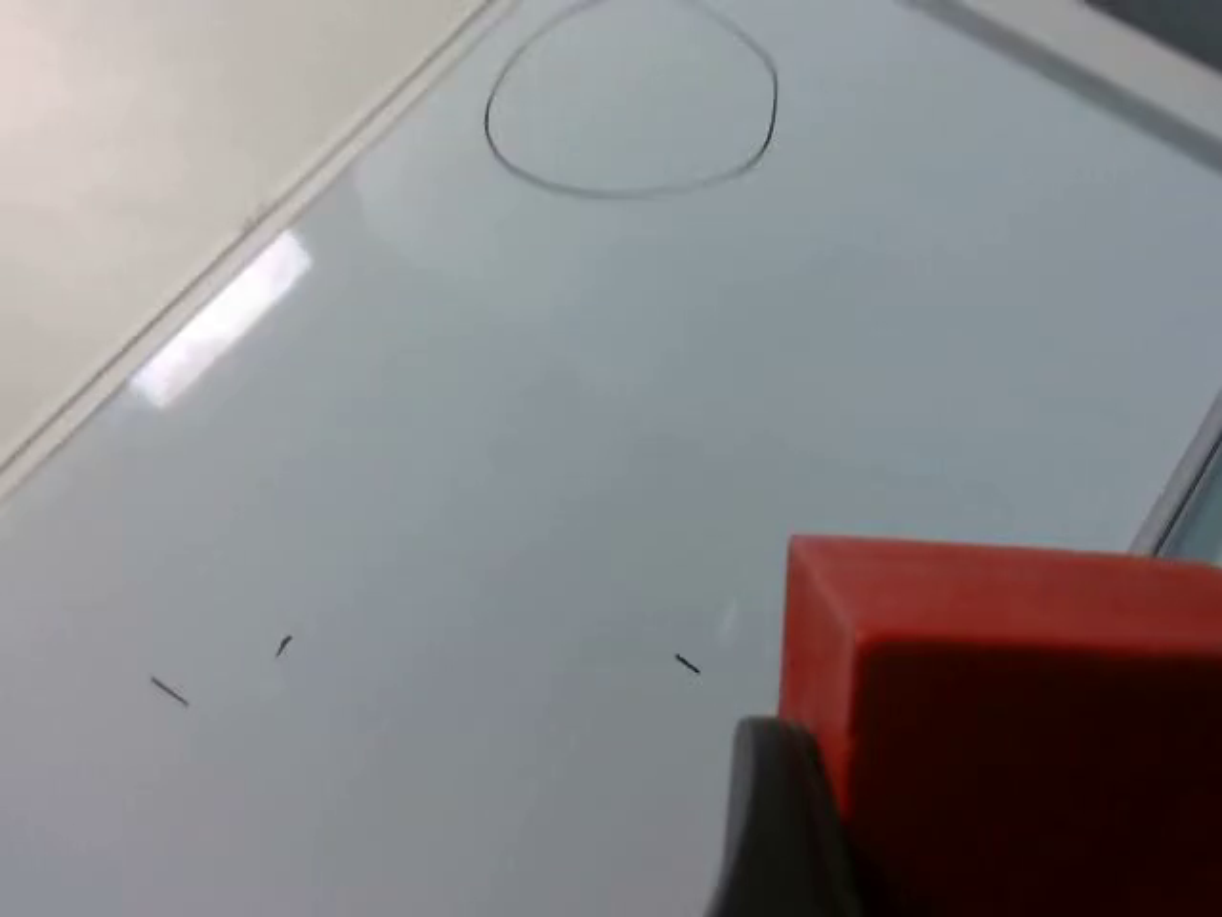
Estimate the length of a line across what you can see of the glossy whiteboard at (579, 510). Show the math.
Physical size ≈ 27.3 cm
Endpoints: (301, 221), (768, 707)
Size in pixels = √((768 − 301)² + (707 − 221)²) = 674 px
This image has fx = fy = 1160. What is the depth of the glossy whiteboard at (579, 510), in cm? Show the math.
Distance = focal length × physical size ÷ size in pixels = 1160 × 27.3 ÷ 674 = 47.0 cm
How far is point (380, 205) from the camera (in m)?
0.489
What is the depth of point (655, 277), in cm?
47.8
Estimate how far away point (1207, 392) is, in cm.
46.6
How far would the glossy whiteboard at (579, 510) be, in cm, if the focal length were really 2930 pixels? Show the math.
Distance = focal length × physical size ÷ size in pixels = 2930 × 27.3 ÷ 674 = 118.7 cm
